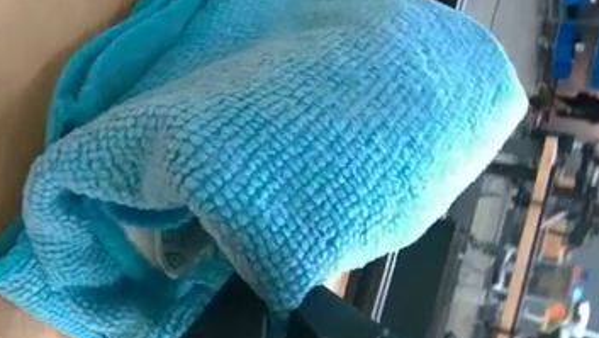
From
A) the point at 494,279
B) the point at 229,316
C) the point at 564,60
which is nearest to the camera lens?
the point at 229,316

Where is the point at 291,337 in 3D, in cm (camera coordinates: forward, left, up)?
(8.7, 0.2, -2.7)

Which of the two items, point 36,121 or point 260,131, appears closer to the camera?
point 260,131

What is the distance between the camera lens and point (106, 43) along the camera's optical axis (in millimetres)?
121

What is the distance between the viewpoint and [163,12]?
12.7cm

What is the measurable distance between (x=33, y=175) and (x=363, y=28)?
68mm

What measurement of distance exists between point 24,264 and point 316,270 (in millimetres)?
64

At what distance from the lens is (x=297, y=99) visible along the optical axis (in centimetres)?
9.4

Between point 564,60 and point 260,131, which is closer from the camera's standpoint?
point 260,131

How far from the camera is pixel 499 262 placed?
9.512 ft

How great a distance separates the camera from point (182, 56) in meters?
0.126

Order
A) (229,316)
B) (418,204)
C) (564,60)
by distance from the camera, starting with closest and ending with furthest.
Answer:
(229,316)
(418,204)
(564,60)

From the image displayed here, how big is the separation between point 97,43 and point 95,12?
0.011 metres

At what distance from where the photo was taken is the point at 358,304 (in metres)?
0.337

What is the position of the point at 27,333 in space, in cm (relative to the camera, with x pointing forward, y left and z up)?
(12.4, 6.5, -3.9)

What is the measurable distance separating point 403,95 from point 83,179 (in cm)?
5.8

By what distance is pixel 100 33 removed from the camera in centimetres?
12.9

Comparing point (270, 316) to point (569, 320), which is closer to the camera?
point (270, 316)

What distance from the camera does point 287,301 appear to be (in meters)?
0.086

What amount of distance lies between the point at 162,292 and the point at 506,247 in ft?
9.895

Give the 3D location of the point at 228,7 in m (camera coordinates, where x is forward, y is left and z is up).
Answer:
(0.135, 0.018, 0.039)

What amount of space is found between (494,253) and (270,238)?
3031 millimetres

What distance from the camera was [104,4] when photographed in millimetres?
129
